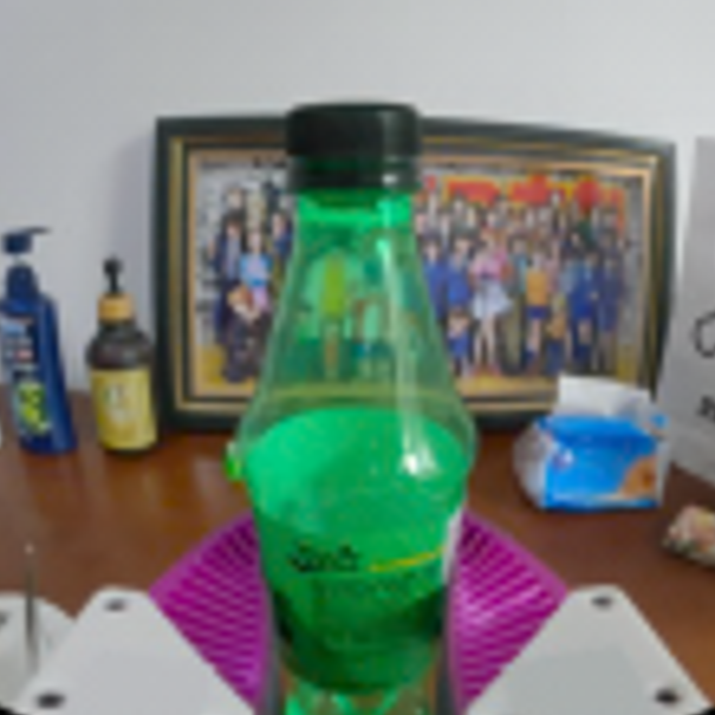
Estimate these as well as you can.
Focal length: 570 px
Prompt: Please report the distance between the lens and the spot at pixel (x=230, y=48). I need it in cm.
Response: Around 58.4 cm

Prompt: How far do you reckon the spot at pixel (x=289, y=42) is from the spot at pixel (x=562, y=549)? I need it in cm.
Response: Around 60.8 cm

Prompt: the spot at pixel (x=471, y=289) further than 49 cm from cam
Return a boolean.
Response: True

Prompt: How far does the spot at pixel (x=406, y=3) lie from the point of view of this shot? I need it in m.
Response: Around 0.580 m

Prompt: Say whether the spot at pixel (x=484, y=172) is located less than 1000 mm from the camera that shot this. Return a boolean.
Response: True

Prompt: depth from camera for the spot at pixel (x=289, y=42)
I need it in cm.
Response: Around 58.7 cm

